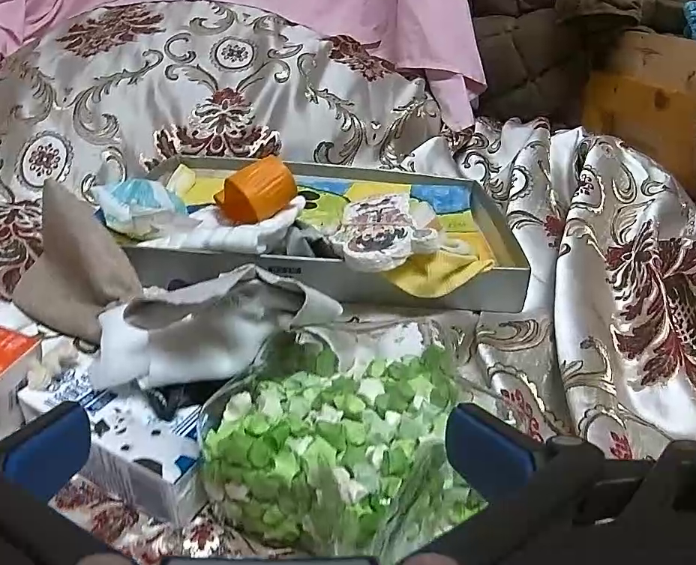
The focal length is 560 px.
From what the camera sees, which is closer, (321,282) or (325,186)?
(321,282)

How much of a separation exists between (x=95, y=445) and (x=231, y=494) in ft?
0.231

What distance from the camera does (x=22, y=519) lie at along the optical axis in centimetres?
6.0

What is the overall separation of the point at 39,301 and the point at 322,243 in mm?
212

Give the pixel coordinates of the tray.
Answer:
[338,281]

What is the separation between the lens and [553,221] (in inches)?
19.51

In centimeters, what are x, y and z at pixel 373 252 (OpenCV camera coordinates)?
(1.7, -2.0, 36.9)

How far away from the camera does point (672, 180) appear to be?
49.8 centimetres

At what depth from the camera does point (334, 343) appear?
29.0 cm

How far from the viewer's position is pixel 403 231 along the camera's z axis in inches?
15.06

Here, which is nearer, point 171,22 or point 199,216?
point 199,216

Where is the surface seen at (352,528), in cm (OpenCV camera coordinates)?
(0.4, 9.5, 20.1)

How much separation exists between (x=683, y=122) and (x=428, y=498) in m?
0.560

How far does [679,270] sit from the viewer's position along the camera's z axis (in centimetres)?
37.8

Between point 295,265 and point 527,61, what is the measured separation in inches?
22.28

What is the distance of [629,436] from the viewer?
0.264 metres

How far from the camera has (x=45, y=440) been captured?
0.100 metres

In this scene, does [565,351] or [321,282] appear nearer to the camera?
[565,351]

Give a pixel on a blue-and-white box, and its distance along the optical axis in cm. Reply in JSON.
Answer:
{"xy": [136, 446], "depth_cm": 23.9}
